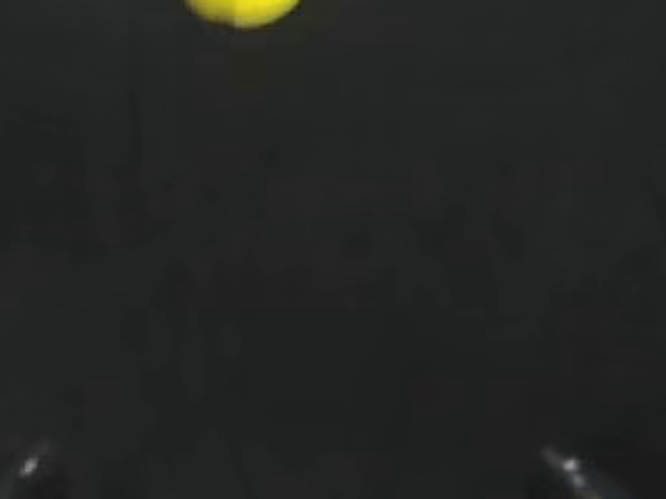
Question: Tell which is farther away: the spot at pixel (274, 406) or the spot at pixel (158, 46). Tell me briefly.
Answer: Farther: the spot at pixel (158, 46)

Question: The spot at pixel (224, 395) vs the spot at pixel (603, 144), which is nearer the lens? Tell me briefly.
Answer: That would be the spot at pixel (224, 395).

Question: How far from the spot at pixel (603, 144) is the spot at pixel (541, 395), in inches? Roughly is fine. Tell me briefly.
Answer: Around 4 in.

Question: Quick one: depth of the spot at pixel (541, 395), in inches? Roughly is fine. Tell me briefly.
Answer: It's roughly 13 in from the lens.

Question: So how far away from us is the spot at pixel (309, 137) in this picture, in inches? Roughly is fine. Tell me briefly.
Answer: I'd estimate 14 in.

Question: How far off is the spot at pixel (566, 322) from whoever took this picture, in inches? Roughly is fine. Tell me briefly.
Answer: It's about 13 in away.

